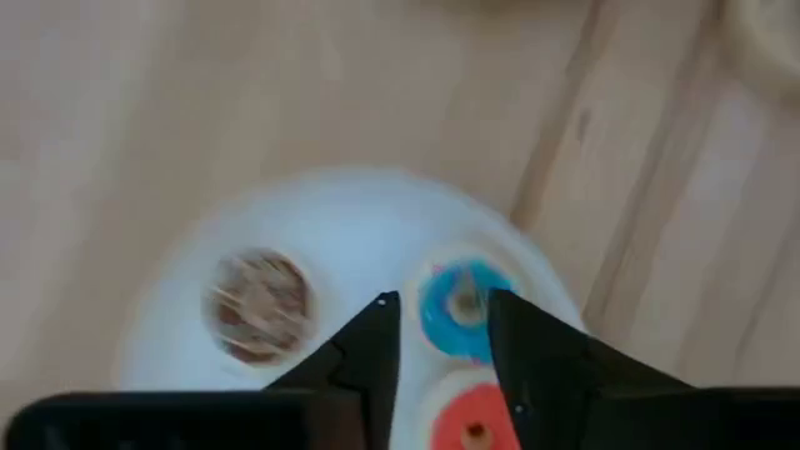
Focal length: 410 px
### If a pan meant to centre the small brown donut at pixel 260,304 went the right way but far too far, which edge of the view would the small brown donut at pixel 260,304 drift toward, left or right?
right

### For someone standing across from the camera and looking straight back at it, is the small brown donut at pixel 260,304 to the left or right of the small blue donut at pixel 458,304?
right

